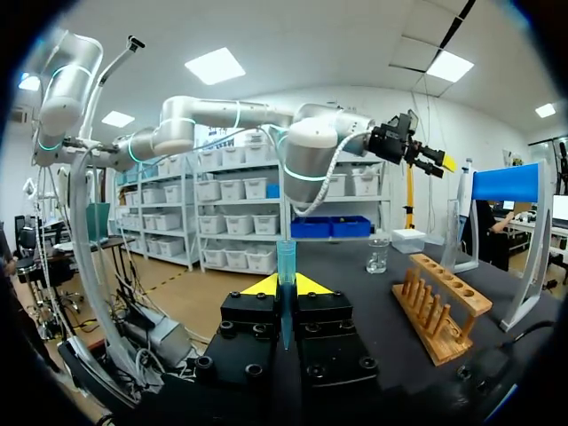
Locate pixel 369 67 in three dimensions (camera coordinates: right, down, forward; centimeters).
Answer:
(107.2, -182.1, 177.3)

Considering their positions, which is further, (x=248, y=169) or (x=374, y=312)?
(x=248, y=169)

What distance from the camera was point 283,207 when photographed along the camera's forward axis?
2011 millimetres

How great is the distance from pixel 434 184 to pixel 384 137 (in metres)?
2.58

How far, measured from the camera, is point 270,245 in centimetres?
239.2

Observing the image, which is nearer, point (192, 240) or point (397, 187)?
point (397, 187)

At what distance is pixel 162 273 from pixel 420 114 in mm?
4429

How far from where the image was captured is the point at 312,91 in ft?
7.86

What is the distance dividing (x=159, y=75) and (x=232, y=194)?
2011 mm

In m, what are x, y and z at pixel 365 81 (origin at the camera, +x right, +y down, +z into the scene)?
(1.126, -1.830, 2.103)

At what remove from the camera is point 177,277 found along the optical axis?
2.02m

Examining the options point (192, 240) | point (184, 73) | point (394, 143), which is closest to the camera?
point (394, 143)

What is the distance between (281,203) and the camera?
6.606 ft

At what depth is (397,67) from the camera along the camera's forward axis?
1621 mm

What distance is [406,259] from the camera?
51.4 centimetres

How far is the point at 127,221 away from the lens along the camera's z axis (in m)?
2.65

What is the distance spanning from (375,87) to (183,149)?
2904 millimetres

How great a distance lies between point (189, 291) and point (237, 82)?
9.163ft

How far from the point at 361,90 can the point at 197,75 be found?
232.6 cm

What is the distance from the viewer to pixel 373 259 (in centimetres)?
45.3

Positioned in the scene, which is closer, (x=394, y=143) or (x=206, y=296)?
(x=394, y=143)

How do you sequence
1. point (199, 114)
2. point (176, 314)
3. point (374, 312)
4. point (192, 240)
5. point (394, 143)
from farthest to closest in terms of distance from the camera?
point (192, 240)
point (176, 314)
point (199, 114)
point (394, 143)
point (374, 312)

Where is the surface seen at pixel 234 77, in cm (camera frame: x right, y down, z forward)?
(-73.4, -179.5, 207.4)
